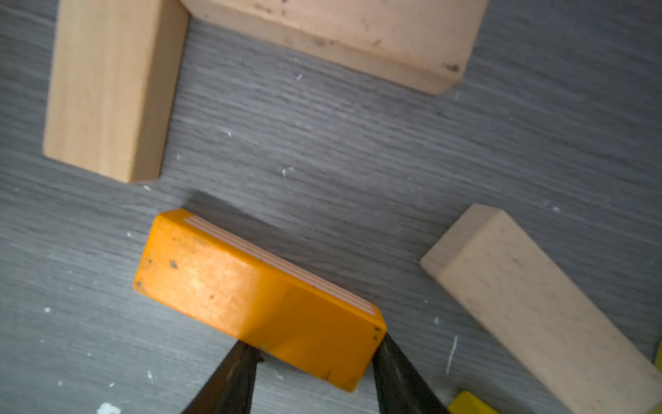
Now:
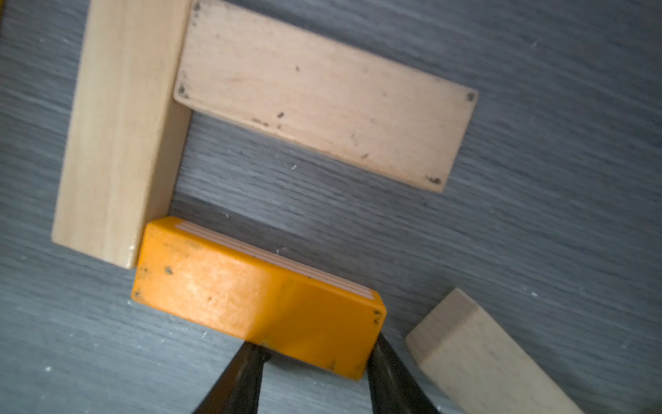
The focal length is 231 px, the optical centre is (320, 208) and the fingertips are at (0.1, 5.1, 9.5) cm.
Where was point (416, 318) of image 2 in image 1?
[431, 240]
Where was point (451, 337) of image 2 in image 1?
[472, 245]
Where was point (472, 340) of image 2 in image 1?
[494, 246]
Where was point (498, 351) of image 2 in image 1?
[522, 257]
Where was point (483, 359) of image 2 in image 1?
[506, 267]
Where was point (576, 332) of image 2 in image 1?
[600, 248]
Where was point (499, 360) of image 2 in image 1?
[523, 267]
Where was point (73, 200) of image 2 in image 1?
[64, 106]
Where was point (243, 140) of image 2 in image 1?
[244, 49]
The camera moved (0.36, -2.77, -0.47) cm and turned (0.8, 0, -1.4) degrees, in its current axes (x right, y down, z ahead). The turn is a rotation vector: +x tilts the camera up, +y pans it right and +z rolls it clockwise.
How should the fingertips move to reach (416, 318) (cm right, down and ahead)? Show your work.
Match in image 1: (431, 240)
Lens distortion: small
Without the rotation = (431, 240) rotated by (-0.8, 0, 1.4) degrees = (430, 246)
Parallax in y = 246 − 318 = -72 px
Pixels from centre = 246 − 208 = 38 px
Depth = (focal length × move down − pixels from centre × move ahead) ÷ parallax = (231 × (-2.77) − 38 × (-0.47)) ÷ (-72) = (-639.87 − (-17.86)) ÷ (-72) = -622.01 ÷ (-72) = 8.6 cm
Right of the camera ≈ 3.6 cm
Down from the camera ≈ 3.8 cm
From the fingertips = (right, down, depth) − fingertips = (3.6, 3.8, 8.6) − (0.1, 5.1, 9.5) = (3.5, -1.3, -0.9) cm
Between the fingers? maybe
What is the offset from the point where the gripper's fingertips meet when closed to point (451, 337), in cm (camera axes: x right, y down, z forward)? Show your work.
Match in image 1: (472, 245)
Lens distortion: small
Without the rotation = (472, 245) rotated by (-0.8, 0, 1.4) degrees = (471, 252)
Parallax in y = 252 − 337 = -85 px
Pixels from centre = 252 − 208 = 44 px
Depth = (focal length × move down − pixels from centre × move ahead) ÷ parallax = (231 × (-2.77) − 44 × (-0.47)) ÷ (-85) = (-639.87 − (-20.68)) ÷ (-85) = -619.19 ÷ (-85) = 7.3 cm
Right of the camera ≈ 4.1 cm
Down from the camera ≈ 3.8 cm
From the fingertips = (right, down, depth) − fingertips = (4.1, 3.8, 7.3) − (0.1, 5.1, 9.5) = (4.0, -1.3, -2.2) cm
Between the fingers? no
